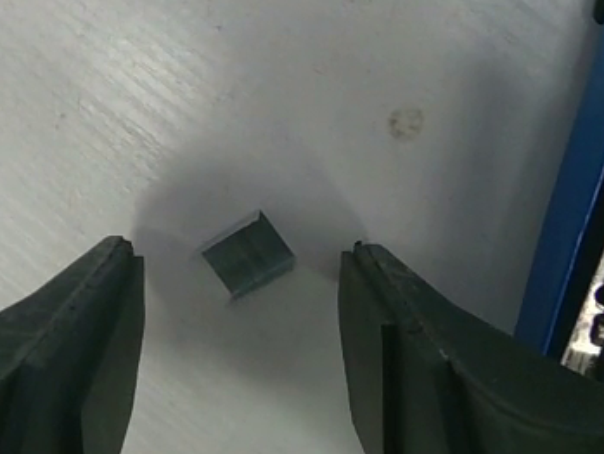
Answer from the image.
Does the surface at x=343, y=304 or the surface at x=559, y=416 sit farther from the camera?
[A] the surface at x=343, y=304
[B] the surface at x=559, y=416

[A] the surface at x=343, y=304

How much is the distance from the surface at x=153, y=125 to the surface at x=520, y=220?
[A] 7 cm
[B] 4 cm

[A] 7 cm

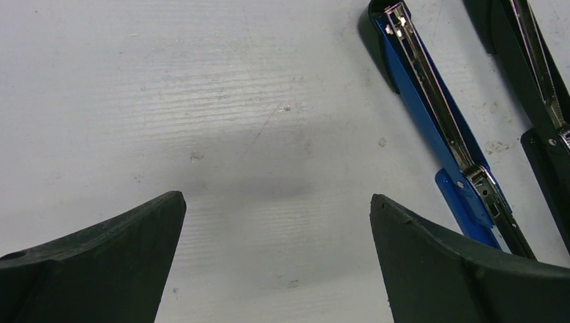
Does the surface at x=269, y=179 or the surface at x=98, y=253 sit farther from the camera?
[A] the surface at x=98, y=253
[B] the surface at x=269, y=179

[B] the surface at x=269, y=179

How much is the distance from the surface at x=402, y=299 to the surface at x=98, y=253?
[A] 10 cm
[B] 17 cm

[A] 10 cm

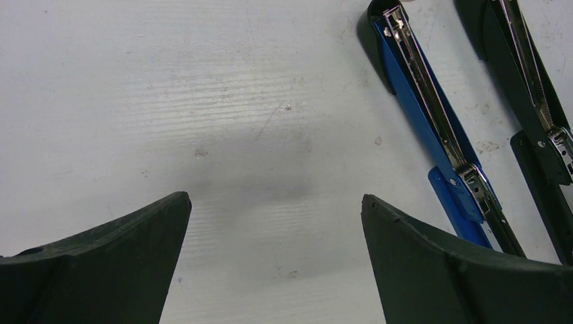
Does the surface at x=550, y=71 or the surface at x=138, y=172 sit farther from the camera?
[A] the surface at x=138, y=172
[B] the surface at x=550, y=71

[B] the surface at x=550, y=71

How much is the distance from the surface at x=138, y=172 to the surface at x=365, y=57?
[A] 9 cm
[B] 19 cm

[B] 19 cm

